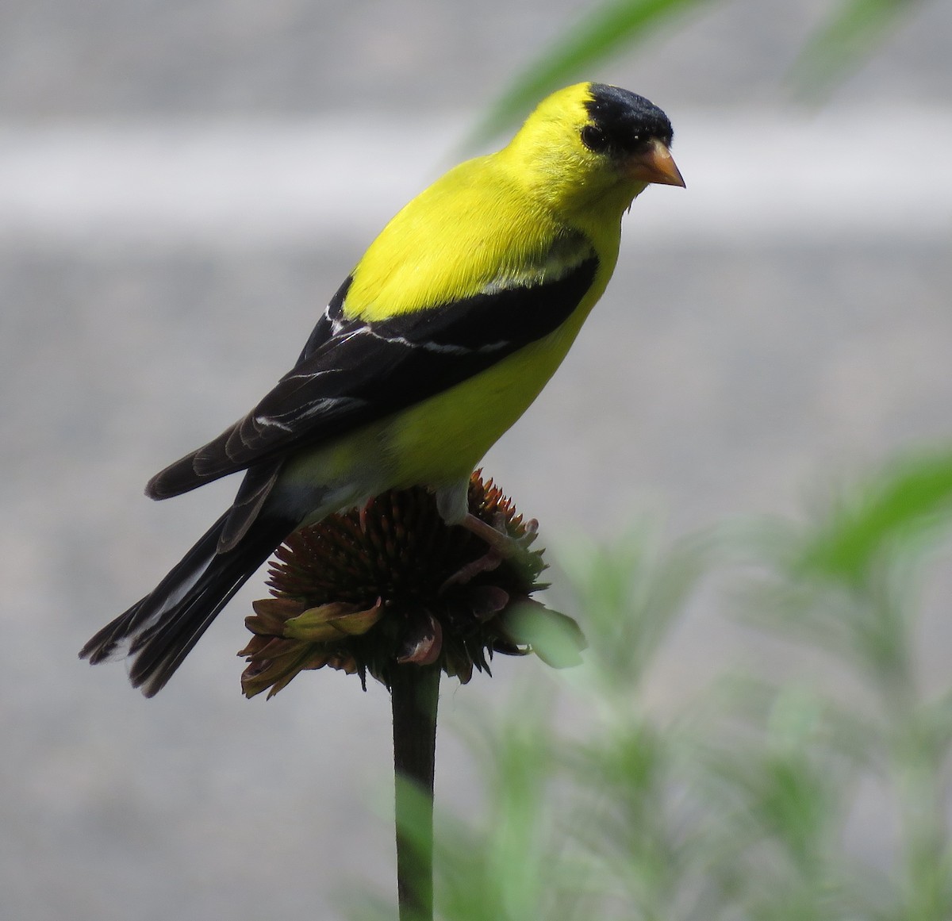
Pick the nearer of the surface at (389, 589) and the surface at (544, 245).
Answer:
the surface at (389, 589)
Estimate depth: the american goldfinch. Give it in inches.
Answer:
10.6 inches
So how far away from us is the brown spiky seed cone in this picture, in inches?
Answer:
9.5 inches
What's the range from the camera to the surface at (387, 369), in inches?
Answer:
10.6 inches
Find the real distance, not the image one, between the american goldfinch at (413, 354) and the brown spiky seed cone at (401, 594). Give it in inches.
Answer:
1.7 inches
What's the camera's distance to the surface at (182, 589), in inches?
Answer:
10.2 inches
